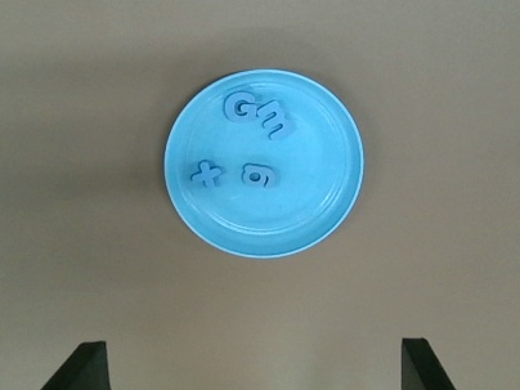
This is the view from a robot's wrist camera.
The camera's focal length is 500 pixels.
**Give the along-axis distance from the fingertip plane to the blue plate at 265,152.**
35 cm.

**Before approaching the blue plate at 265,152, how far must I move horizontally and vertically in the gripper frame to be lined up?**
1 cm left, 3 cm up.

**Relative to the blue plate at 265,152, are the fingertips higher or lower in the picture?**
Lower.

